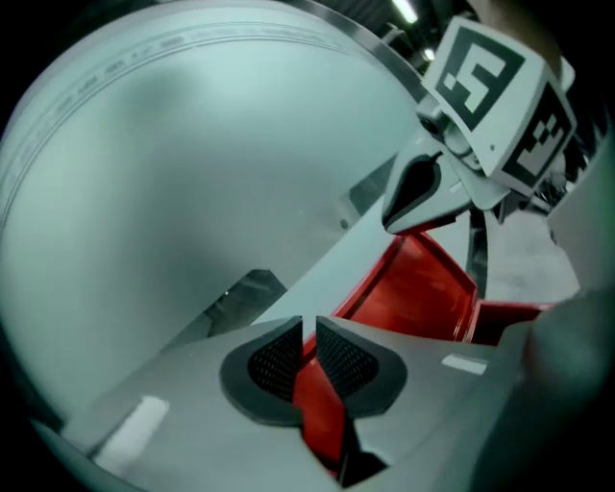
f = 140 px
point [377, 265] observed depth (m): 0.190
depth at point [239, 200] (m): 0.131
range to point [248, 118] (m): 0.134
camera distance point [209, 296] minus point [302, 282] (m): -0.040
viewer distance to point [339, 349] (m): 0.078
